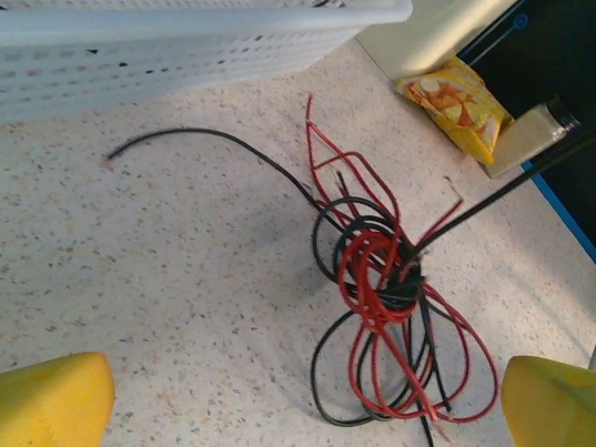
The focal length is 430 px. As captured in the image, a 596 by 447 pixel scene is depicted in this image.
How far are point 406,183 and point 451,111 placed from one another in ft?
0.385

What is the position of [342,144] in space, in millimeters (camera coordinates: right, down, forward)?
(39, -69, 381)

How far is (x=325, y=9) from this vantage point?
0.835 ft

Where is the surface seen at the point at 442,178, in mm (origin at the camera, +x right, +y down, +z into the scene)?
(149, -47, 445)

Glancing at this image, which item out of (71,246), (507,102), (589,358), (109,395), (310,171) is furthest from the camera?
(507,102)

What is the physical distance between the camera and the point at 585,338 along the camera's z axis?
450mm

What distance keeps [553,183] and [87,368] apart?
665 mm

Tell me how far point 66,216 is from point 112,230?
24 mm

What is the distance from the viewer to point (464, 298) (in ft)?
1.221

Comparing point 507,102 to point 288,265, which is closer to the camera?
point 288,265

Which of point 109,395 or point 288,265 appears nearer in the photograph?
point 109,395

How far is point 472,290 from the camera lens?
15.12 inches

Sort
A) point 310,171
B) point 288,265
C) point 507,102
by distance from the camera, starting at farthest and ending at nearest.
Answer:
1. point 507,102
2. point 310,171
3. point 288,265

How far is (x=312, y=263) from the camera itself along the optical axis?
30.0cm

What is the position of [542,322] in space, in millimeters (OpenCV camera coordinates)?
(239, 97, 419)

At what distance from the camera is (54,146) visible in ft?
0.786

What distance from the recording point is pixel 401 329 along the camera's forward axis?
31.6 cm

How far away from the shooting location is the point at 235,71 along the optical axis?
0.992 feet

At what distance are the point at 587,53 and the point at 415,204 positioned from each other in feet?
1.128

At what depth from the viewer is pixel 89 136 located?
0.832ft

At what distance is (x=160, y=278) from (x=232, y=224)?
61 millimetres

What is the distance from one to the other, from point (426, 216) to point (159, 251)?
0.825 ft

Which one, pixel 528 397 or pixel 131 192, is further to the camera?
pixel 131 192
